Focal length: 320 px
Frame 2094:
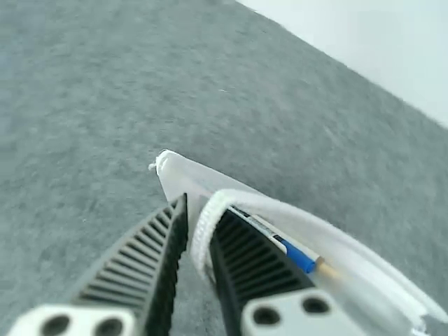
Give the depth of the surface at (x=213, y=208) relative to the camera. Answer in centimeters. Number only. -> 11.7
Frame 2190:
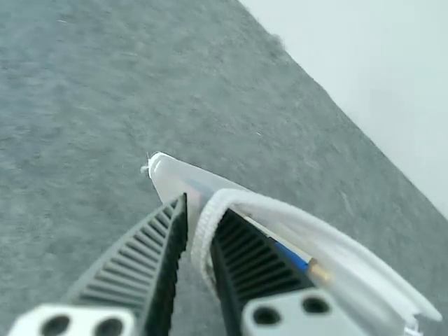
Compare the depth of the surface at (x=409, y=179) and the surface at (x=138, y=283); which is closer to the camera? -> surface at (x=138, y=283)
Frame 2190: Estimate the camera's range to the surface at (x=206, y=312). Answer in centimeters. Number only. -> 28.9
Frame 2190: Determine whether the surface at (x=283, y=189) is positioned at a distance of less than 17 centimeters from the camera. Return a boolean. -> False
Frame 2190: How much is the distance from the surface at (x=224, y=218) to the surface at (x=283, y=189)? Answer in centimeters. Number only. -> 24.8
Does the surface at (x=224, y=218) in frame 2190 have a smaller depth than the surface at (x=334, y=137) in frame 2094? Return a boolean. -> True
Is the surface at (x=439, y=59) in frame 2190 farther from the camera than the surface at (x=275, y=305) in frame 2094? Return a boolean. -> True
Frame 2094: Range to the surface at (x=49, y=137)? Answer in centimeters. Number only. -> 30.4
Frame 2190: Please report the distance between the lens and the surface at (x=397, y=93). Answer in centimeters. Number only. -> 39.6
